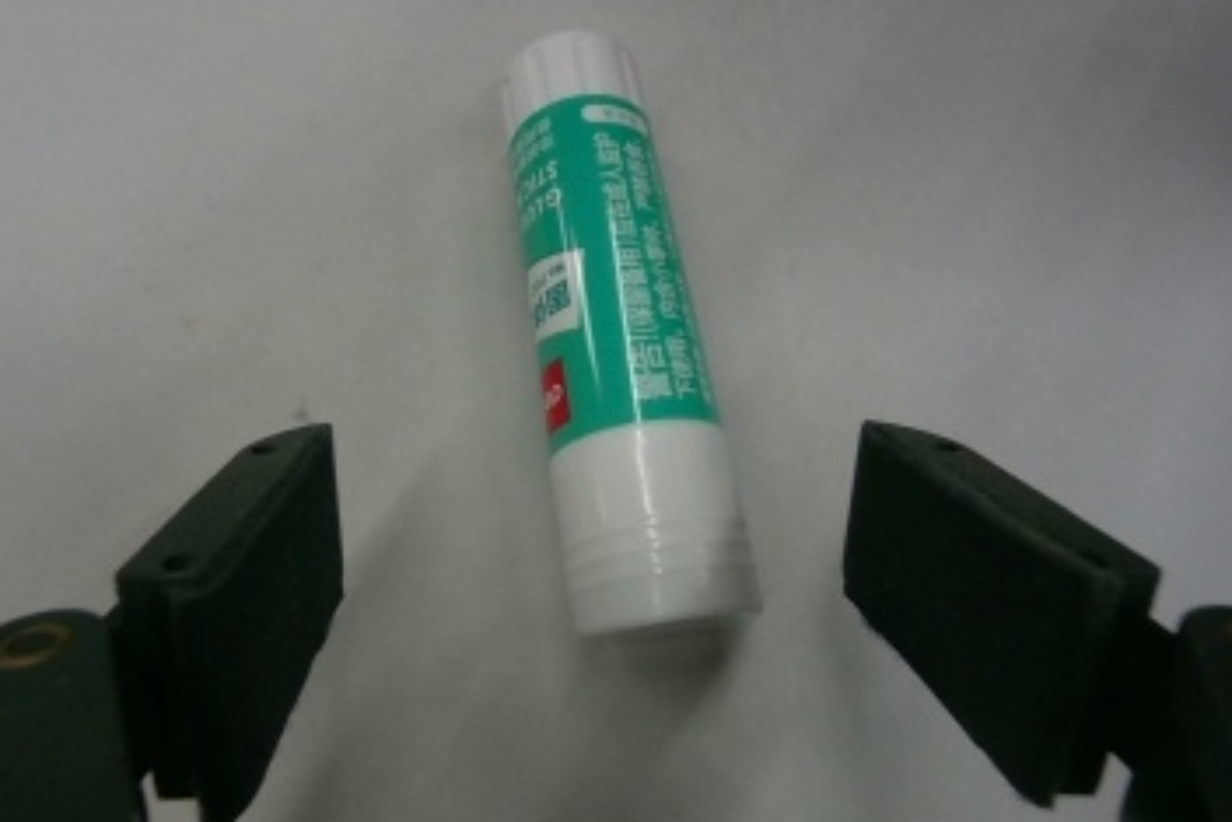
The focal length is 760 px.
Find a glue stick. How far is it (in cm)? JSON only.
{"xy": [656, 547], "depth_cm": 9.5}
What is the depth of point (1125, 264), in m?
0.150
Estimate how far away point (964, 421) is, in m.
0.134
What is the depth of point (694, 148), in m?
0.153
